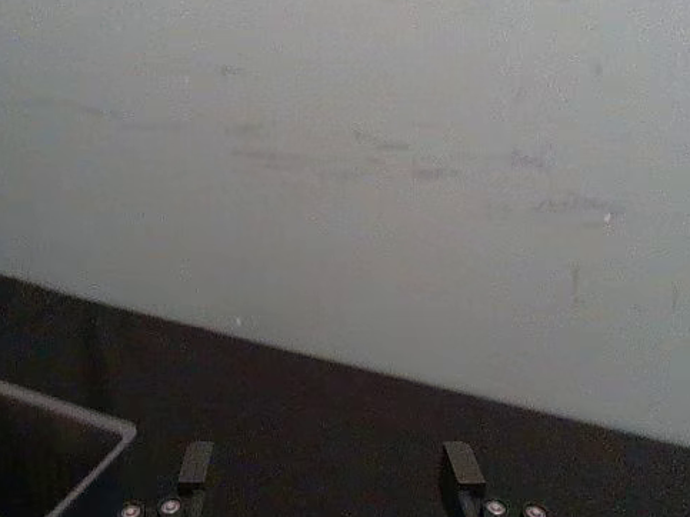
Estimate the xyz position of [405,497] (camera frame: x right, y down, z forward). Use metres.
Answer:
(0.036, 0.143, 0.334)

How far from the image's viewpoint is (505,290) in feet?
1.38

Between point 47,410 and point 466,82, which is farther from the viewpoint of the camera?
point 466,82

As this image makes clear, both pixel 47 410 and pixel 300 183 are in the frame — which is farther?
pixel 300 183

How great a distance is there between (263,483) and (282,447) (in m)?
0.03

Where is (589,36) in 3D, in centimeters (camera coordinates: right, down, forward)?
(14.6, -13.3, 35.4)

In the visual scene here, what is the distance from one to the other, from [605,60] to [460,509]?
0.31m

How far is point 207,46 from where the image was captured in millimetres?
417

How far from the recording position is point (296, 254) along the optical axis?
0.46m

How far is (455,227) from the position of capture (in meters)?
0.41

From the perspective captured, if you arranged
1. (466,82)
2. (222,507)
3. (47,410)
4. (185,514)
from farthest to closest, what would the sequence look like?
(466,82) → (222,507) → (47,410) → (185,514)

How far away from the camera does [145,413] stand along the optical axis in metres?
0.37

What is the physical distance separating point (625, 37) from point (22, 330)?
488mm

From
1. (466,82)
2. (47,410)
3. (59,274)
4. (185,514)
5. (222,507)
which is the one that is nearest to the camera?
(185,514)

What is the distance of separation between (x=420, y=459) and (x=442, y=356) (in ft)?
0.35

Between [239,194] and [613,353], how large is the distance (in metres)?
0.30

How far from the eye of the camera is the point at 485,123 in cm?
38.6

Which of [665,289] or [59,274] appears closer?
[665,289]

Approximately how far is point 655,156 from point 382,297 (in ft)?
0.68

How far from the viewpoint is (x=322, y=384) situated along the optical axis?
0.43 m

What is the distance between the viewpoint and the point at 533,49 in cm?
36.4

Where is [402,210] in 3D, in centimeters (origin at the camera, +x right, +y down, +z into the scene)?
(4.1, -3.5, 42.1)

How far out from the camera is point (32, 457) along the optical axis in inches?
7.48
